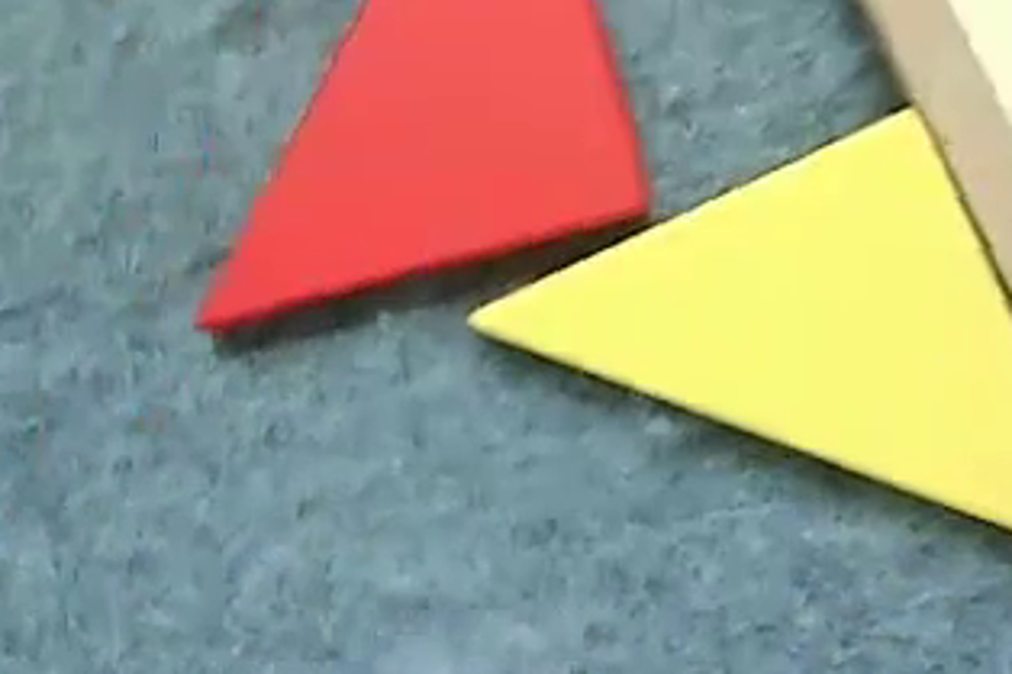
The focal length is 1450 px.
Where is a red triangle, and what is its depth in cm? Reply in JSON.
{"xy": [452, 72], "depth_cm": 19.9}
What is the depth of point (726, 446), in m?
0.21
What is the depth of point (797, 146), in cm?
20.3
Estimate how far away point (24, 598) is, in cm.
22.8
